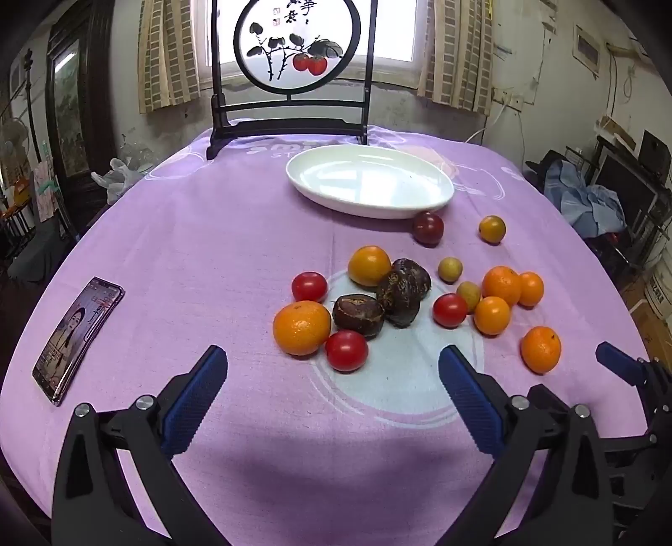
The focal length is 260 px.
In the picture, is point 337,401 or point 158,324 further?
point 158,324

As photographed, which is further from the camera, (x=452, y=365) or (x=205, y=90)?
(x=205, y=90)

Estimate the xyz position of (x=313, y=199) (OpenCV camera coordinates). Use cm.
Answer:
(-2.3, -9.5, 30.9)

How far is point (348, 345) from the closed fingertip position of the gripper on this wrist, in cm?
4.4

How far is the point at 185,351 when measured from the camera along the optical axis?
18.3 centimetres

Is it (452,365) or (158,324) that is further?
(158,324)

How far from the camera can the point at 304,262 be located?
26.1 centimetres

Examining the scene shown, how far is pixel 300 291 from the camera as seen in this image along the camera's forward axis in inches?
8.44

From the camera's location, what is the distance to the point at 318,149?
1.406ft

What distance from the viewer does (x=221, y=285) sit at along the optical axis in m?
0.23

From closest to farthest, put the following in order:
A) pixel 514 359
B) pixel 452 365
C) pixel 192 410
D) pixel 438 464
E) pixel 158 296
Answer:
1. pixel 192 410
2. pixel 452 365
3. pixel 438 464
4. pixel 514 359
5. pixel 158 296

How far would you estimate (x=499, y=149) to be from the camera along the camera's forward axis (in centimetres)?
101.3

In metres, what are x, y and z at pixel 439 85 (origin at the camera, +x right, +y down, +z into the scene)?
(0.402, -0.716, 0.707)

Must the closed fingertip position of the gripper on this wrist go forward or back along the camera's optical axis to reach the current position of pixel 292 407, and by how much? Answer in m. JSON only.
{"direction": "forward", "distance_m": 0.030}

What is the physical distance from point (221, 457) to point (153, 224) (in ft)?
1.04

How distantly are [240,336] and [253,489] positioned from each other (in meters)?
0.12

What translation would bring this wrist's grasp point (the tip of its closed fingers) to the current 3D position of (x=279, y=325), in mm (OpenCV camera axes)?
(-36, -1, 45)

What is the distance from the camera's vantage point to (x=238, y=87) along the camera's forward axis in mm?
897

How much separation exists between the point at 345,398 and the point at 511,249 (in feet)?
0.99

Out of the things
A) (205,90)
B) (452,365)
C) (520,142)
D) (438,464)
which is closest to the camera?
(452,365)

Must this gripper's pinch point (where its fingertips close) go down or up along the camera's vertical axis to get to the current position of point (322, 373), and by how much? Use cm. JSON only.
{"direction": "down", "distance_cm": 3.6}

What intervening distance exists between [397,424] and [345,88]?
1214 millimetres

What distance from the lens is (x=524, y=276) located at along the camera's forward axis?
222 mm

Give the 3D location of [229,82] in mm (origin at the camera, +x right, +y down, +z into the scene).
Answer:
(-471, -896, 871)

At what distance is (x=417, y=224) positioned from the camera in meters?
0.29

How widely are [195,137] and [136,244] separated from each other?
112.1cm

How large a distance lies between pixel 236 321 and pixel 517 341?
0.26 metres
